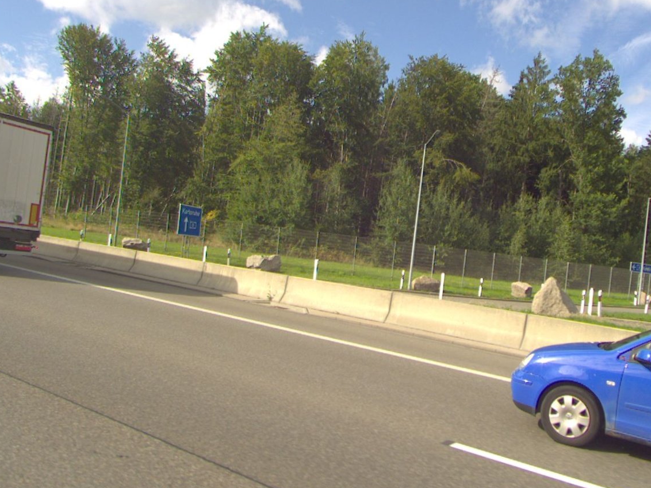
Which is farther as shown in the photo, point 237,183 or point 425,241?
point 237,183

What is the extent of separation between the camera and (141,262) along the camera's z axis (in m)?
20.5

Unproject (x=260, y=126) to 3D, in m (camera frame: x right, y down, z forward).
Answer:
(-7.08, -12.61, 65.15)

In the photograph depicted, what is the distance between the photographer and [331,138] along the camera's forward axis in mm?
70551

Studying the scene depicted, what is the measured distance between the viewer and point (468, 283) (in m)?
39.4

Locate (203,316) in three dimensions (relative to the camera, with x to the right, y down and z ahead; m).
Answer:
(-2.40, 1.42, 11.71)

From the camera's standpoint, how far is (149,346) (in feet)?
25.9

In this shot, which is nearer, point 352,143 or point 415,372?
point 415,372

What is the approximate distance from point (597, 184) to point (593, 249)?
7177mm

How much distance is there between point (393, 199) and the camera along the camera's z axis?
155ft

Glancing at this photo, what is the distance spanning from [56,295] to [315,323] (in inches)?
209

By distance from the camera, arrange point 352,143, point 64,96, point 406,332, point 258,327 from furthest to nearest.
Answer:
point 64,96 > point 352,143 > point 406,332 > point 258,327

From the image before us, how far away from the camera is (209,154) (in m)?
66.8

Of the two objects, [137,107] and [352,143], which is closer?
[352,143]

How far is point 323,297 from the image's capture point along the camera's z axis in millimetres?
15530

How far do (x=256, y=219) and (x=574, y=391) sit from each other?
46.5 meters

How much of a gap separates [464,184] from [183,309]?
42.9 meters

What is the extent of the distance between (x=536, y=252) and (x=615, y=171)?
12.0 m

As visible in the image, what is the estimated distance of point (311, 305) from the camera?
1559cm

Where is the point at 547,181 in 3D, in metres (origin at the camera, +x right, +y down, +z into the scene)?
(29.68, -8.14, 73.39)

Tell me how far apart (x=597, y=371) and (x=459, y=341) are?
6.98 metres

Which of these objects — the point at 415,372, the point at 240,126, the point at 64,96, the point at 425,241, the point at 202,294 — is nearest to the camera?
the point at 415,372

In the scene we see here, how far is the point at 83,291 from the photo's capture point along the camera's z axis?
13.6 meters
